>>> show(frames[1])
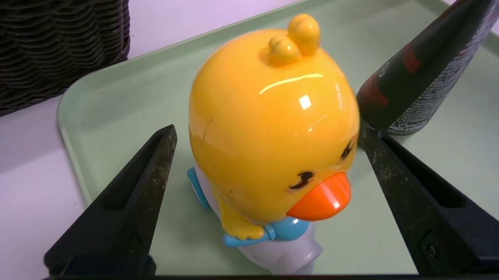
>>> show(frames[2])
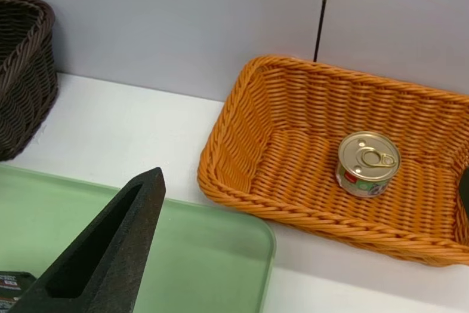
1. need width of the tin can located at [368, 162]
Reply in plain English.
Roughly 6.5 cm.
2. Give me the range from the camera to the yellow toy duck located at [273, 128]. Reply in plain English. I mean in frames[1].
Depth: 5.7 cm.
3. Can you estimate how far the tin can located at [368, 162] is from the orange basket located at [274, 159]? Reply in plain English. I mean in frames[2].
Estimated: 10.8 cm.
